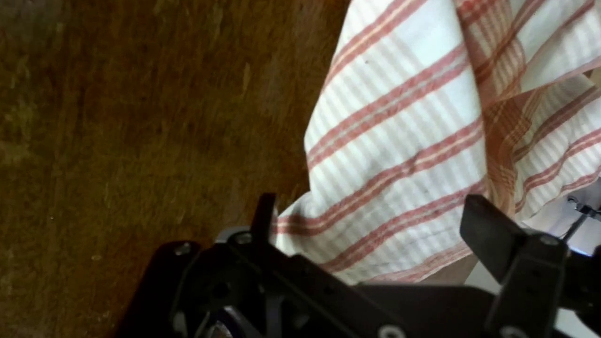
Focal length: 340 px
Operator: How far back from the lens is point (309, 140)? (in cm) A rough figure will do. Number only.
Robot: 15
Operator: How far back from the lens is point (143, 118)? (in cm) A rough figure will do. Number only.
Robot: 14
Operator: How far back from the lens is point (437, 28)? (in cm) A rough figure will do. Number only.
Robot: 13
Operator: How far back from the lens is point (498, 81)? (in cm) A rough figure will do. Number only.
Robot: 16
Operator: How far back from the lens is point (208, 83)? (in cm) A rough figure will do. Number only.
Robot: 15
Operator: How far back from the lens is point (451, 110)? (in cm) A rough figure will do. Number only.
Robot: 14
